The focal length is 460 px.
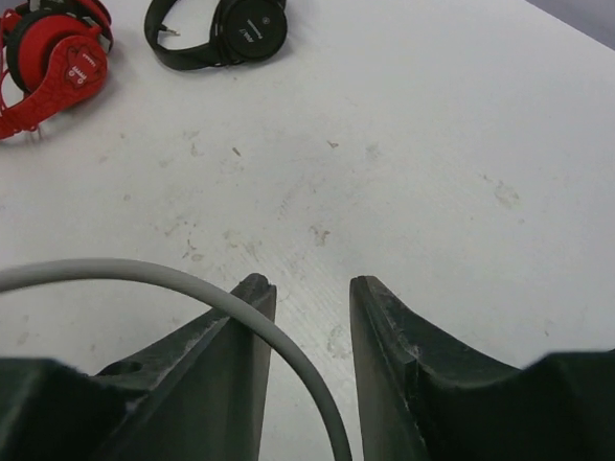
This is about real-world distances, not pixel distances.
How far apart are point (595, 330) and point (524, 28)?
0.32m

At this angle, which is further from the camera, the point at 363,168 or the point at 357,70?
the point at 357,70

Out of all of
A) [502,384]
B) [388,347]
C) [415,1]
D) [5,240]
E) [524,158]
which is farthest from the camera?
[415,1]

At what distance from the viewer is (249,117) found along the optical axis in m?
0.45

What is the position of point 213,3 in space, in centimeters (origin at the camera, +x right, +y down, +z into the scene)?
(-11.2, -27.2, 54.4)

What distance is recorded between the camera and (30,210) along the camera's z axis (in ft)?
1.43

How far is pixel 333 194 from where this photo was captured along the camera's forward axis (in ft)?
1.31

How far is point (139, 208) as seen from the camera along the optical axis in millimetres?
420

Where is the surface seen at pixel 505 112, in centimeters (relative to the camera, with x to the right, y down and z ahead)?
(18.6, -11.1, 41.9)

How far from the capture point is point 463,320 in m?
0.34

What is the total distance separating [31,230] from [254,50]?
277 mm

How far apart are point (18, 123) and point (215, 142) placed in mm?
193

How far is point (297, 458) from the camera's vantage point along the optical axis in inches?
12.06

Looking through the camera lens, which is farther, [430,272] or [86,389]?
[430,272]

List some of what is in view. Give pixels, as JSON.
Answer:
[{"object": "thin grey cable", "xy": [111, 268]}]

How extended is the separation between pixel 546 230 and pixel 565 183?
0.167ft

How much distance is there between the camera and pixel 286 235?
0.39m

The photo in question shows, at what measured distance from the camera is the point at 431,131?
420 millimetres
